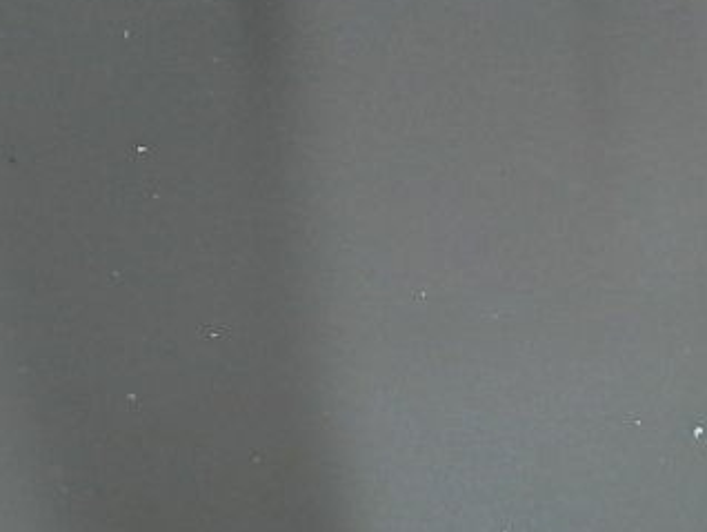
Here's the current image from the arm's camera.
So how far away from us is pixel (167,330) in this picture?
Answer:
34.5 cm.
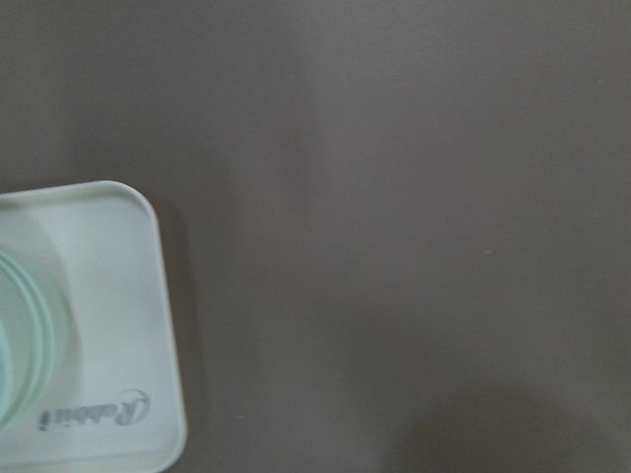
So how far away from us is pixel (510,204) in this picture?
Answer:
32.7 cm.
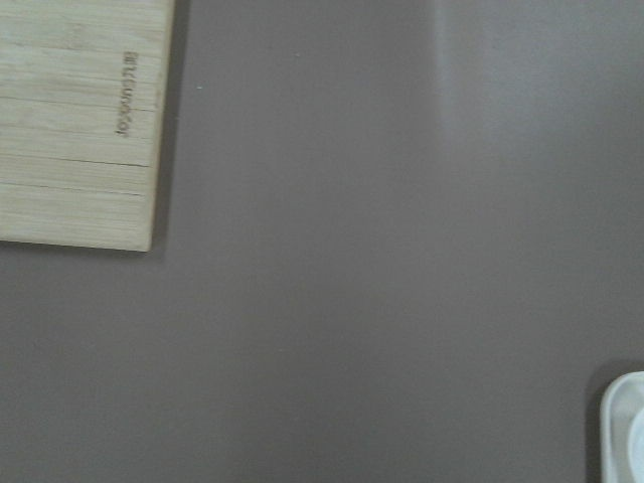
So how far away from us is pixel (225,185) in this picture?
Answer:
37.5 cm.
